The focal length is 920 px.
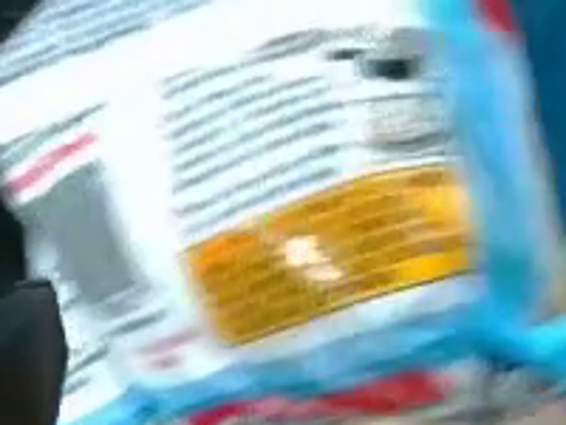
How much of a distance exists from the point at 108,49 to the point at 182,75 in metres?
0.013

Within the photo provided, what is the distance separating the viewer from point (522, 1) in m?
0.448

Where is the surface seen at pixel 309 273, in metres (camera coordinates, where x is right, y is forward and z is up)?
(0.004, 0.119, -0.008)

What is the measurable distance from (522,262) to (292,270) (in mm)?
29

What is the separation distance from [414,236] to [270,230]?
0.062 feet

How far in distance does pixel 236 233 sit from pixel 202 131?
0.014m

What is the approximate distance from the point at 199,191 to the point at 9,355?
40 mm

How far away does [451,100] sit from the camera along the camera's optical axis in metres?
0.113

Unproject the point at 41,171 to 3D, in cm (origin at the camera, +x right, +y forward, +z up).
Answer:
(-3.5, 13.6, 0.6)

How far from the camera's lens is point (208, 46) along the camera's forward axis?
0.121 m

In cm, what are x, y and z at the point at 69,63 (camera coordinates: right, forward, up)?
(-3.1, 13.2, 2.1)

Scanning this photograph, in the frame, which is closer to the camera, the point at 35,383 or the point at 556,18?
the point at 35,383

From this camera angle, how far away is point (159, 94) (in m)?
0.124

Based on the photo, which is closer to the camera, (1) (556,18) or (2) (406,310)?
(2) (406,310)

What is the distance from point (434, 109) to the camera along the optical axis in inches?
4.46

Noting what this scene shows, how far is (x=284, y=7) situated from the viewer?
0.117m

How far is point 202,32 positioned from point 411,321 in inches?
1.82

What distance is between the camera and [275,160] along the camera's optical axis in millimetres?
118

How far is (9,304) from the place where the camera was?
9.9 centimetres

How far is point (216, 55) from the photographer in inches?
4.74
